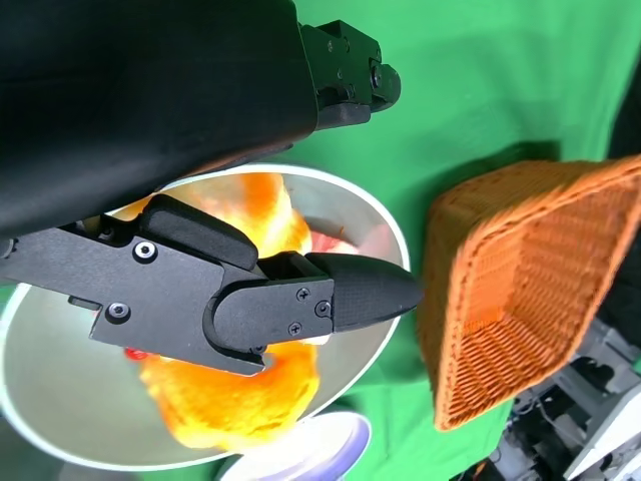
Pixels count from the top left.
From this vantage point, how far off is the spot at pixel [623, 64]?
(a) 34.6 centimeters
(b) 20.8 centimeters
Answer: (a)
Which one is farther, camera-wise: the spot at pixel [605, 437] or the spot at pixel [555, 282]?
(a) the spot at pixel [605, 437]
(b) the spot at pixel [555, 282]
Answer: (a)
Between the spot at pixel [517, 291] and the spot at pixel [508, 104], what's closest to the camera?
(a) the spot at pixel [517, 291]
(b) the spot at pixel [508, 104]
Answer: (b)
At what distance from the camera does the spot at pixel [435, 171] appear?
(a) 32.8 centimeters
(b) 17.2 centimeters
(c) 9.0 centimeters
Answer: (a)
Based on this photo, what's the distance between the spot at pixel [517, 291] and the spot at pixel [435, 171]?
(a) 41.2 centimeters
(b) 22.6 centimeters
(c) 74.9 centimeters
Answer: (b)
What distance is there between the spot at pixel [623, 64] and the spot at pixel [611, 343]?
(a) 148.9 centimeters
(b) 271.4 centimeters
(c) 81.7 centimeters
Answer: (c)
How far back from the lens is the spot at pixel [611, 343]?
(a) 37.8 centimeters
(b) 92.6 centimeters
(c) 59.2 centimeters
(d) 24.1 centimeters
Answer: (b)
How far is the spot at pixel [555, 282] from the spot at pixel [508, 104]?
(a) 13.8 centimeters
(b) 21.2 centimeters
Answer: (b)
